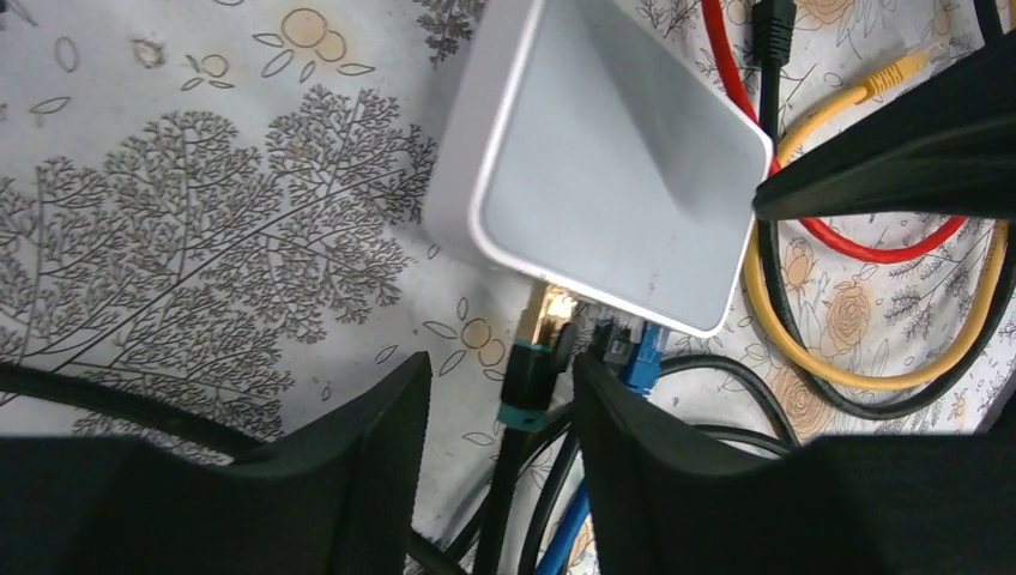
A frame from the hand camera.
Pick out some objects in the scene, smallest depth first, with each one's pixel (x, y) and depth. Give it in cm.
black cable: [101, 399], 12.2 cm
black cable: [510, 459], 13.6 cm
blue ethernet cable: [641, 373], 15.6 cm
black cable: [540, 516], 16.5 cm
black cable: [557, 422], 16.8 cm
black cable: [770, 68], 18.3 cm
black cable: [749, 380], 19.4 cm

